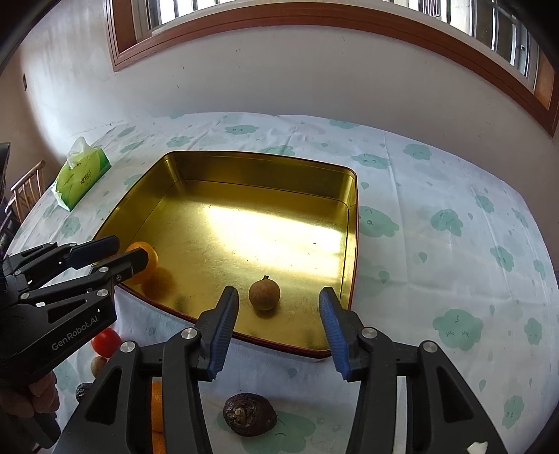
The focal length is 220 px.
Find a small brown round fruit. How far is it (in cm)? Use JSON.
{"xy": [262, 292], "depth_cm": 16.1}
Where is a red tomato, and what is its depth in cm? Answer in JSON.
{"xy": [107, 341], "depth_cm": 12.3}
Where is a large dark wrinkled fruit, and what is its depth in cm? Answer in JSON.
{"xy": [249, 413], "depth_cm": 10.3}
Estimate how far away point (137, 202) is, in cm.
21.3
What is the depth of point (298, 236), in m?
0.215
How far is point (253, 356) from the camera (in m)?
0.146
